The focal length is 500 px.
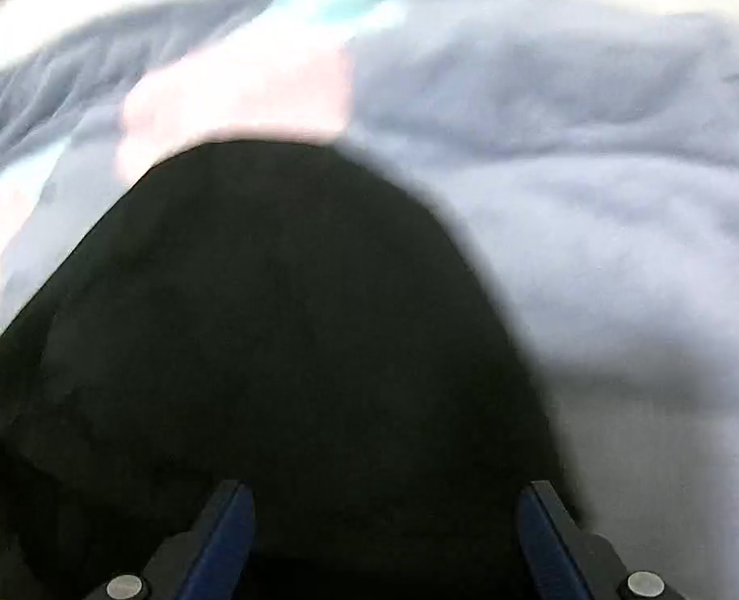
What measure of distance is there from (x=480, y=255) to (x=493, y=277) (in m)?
0.014

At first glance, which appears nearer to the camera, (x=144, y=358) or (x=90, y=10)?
(x=144, y=358)

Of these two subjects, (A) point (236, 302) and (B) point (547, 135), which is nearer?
(A) point (236, 302)

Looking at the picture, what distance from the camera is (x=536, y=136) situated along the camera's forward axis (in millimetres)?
251

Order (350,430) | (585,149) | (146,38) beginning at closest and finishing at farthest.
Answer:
(350,430) < (585,149) < (146,38)

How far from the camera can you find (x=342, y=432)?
132 mm

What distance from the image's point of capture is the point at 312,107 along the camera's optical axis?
0.298 m

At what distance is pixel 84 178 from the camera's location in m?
0.344

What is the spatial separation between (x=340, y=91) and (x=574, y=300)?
196 mm

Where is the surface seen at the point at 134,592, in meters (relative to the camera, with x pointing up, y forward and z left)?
(-0.047, 0.066, 0.040)

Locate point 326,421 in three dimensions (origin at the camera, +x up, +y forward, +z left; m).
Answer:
(-0.033, 0.134, 0.012)

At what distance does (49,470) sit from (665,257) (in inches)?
9.92

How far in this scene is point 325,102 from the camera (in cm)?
29.6

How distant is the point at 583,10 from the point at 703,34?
0.081m

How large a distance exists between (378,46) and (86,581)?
12.63 inches

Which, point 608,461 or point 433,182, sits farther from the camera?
point 433,182

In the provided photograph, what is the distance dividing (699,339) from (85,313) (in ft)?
0.767

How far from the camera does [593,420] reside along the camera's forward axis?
6.35 inches

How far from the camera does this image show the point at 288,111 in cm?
30.2

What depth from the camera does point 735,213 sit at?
0.189 metres

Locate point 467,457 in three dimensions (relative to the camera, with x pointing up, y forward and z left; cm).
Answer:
(-4.2, 12.8, -2.6)

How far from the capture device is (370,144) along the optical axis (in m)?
0.281

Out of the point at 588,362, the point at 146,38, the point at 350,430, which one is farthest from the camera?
the point at 146,38
